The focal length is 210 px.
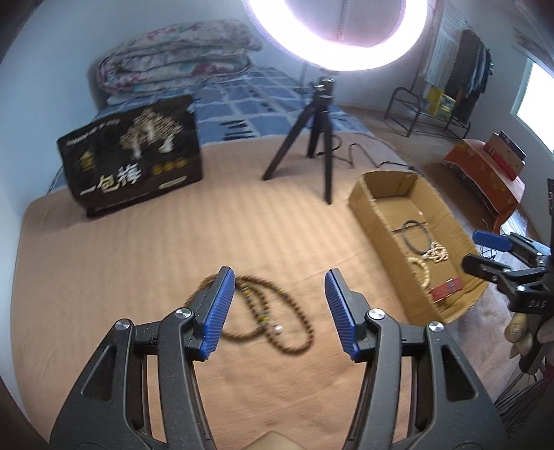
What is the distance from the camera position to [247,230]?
0.30 metres

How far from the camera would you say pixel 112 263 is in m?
0.23

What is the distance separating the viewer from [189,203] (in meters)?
0.32

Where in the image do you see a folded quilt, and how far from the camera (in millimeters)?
(180, 69), 687 millimeters

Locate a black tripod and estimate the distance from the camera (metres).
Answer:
(312, 138), 0.390 metres

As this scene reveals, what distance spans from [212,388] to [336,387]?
134 millimetres

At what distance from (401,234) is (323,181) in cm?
17.7

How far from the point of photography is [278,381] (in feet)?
0.58

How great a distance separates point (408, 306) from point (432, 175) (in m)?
1.33

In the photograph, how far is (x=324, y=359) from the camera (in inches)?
7.77

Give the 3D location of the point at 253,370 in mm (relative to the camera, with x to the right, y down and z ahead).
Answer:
(-26, 161, 184)

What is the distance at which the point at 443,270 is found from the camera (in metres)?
0.28

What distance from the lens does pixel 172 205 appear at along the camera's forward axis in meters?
0.32

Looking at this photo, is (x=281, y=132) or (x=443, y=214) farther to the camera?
(x=281, y=132)

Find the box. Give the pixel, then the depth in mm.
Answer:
(367, 208), 297 mm

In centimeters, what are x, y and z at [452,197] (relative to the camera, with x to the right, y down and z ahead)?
(111.8, -13.9, 102.7)

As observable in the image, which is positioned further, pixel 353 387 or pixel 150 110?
pixel 150 110

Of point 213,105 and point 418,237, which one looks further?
point 213,105

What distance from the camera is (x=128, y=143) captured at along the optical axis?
246mm

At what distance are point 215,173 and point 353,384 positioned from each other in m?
0.39

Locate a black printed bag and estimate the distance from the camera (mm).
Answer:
(131, 155), 258 mm

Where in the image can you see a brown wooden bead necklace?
(273,318)
